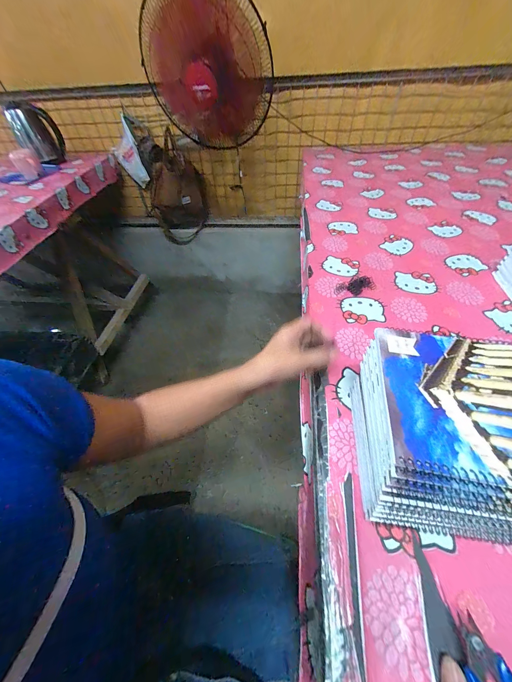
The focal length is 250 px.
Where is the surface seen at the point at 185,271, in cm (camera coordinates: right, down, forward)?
(-49.2, -48.6, 176.4)

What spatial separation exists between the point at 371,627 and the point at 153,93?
1610 mm

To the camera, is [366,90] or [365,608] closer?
[365,608]

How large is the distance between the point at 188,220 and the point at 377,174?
3.395 feet

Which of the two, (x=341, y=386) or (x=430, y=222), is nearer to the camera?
(x=341, y=386)

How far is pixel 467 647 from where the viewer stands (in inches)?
8.08

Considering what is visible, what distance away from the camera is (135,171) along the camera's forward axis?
52.29 inches

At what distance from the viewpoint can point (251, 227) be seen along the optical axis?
4.956ft

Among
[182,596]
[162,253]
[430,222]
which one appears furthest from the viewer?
[162,253]

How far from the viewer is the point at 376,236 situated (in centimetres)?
64.9

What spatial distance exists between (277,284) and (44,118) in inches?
53.75

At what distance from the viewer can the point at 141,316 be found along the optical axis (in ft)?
5.64

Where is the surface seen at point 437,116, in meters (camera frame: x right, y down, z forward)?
(0.775, -0.961, 1.084)

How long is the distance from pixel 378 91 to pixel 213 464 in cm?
172.4

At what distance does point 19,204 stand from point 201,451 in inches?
46.55

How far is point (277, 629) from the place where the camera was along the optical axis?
0.32m

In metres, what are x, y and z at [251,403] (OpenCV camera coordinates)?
(-0.023, 0.313, 1.266)

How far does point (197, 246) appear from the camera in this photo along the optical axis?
1.62 metres

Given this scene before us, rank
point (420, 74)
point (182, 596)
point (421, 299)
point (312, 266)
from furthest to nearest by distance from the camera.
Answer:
1. point (420, 74)
2. point (312, 266)
3. point (421, 299)
4. point (182, 596)

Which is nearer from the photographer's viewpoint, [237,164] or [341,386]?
[341,386]

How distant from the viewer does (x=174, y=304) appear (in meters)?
1.83

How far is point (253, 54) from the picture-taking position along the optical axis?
86.8 centimetres

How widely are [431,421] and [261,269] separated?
1.60 meters
